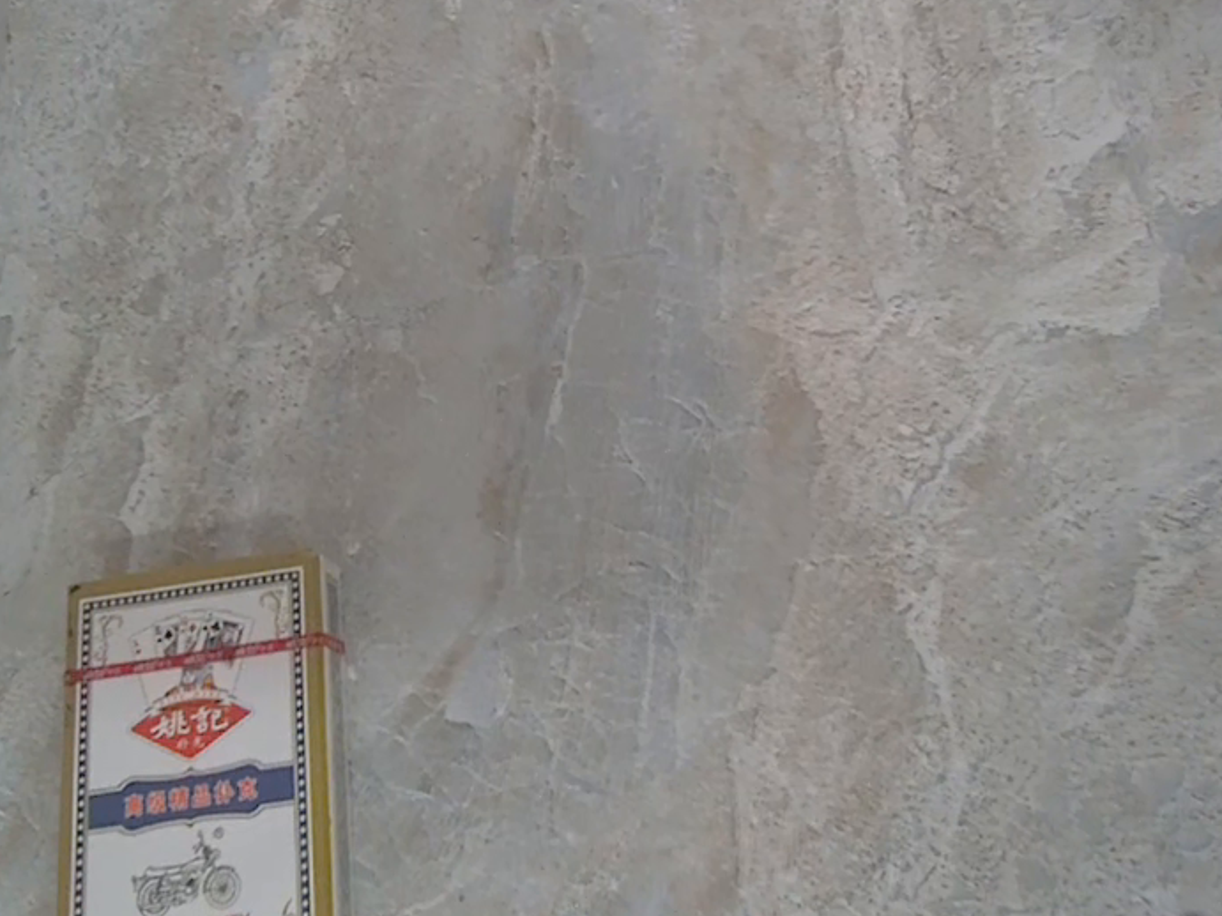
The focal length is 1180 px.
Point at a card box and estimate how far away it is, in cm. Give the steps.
Location: (202, 794)
Edges: (61, 800), (335, 792)
Size in the image = sqrt((335 - 61)^2 + (800 - 792)^2) = 274 px
True size ≈ 5.9 cm
Depth = focal length * true size / size in the image = 1180 * 5.9 / 274 = 25.4 cm
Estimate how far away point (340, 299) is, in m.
0.308
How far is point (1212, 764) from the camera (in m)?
0.255
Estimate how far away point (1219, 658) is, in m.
0.262
